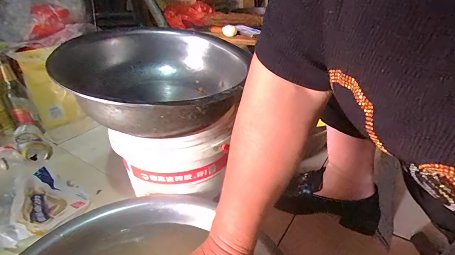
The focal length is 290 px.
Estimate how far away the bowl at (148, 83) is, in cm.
54.4
